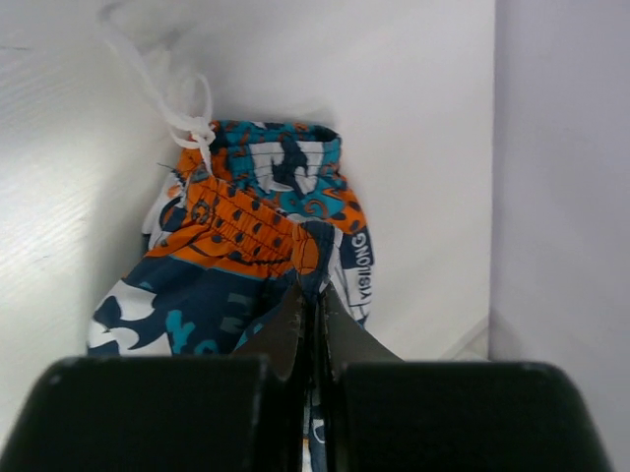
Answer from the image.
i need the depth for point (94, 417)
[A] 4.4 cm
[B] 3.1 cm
B
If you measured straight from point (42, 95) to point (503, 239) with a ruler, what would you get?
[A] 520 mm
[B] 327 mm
A
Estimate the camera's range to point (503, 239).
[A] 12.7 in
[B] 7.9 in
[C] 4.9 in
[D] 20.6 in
D
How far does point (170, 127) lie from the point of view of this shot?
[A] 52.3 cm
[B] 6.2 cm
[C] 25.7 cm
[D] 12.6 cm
C
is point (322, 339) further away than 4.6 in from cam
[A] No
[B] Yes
A
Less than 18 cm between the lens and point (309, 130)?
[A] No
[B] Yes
A
